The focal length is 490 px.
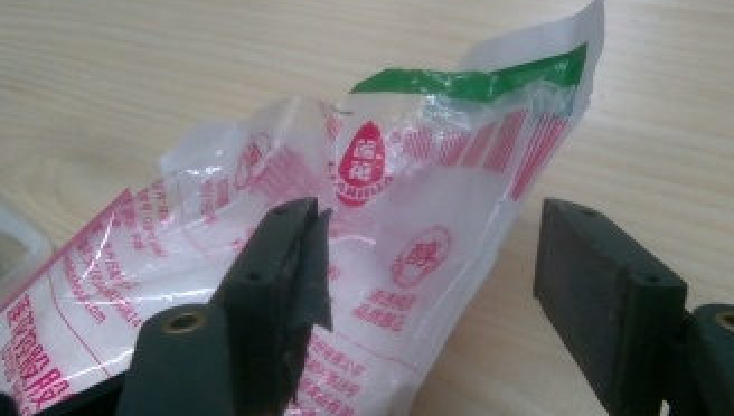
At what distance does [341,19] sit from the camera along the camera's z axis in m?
0.30

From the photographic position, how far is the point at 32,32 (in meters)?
0.35

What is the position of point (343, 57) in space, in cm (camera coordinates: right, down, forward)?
(-1.3, -8.6, 27.7)

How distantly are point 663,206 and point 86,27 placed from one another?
370 mm

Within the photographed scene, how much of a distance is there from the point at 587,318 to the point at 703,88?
7.85 inches

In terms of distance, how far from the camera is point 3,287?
18.9cm

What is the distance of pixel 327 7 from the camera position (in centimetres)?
31.5

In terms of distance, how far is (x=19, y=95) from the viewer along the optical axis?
302 mm

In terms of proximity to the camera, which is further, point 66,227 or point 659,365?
point 66,227

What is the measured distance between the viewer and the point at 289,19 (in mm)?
312

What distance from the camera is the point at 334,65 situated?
0.27 metres

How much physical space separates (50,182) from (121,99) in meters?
0.06

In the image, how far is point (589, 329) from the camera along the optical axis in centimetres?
7.9

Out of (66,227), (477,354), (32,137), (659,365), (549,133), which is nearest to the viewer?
(659,365)

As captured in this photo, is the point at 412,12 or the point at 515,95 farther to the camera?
the point at 412,12

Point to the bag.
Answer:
(403, 188)

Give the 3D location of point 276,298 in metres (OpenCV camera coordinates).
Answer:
(-0.013, 0.013, 0.071)

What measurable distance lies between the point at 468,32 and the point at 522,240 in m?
0.14
